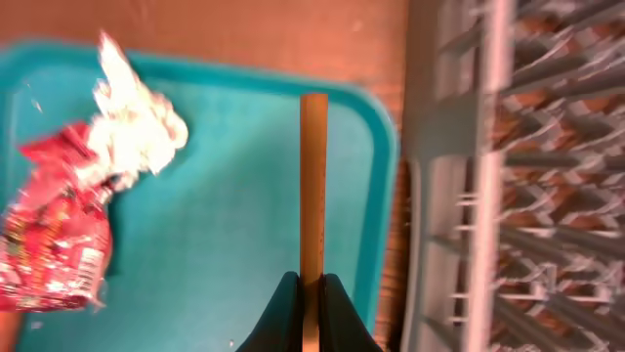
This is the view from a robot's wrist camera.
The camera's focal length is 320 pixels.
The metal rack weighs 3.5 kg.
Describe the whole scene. A thin brown wooden stick is held upright at the tips of a black gripper, above a teal tray. A crumpled white tissue and a red wrapper lie on the left side of the tray. A metal rack with a mesh of wires stands on the right, and the surface around the tray is reddish brown.
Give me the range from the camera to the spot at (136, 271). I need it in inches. 9.6 inches
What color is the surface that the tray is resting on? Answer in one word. Brown
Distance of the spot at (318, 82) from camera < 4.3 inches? nope
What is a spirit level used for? A spirit level is used to check whether a surface is perfectly horizontal or vertical.
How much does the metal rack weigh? The metal rack weighs 3.5 kg.
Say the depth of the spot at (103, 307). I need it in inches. 9.6 inches
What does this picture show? It shows a black gripper holding a wooden stick over a teal tray with some crumpled litter on it, next to a metal rack.
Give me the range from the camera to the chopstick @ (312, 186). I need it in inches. 3.4 inches
